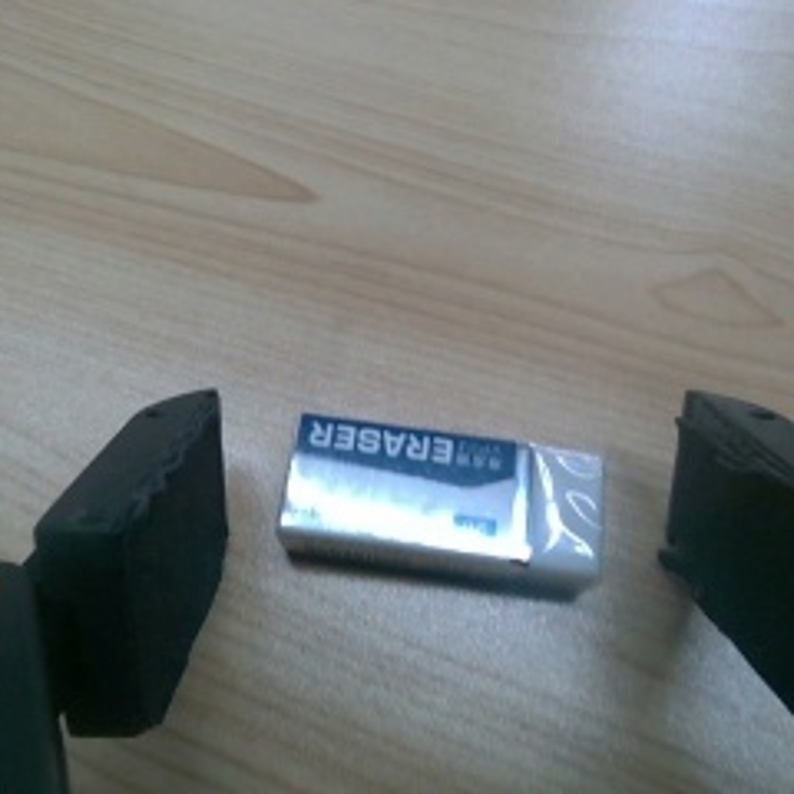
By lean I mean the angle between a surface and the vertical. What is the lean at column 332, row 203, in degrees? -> 90
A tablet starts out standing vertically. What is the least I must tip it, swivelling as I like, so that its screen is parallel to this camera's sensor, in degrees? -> 65
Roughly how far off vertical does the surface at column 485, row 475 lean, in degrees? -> 81
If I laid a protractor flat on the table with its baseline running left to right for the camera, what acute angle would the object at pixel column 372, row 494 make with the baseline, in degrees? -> 8
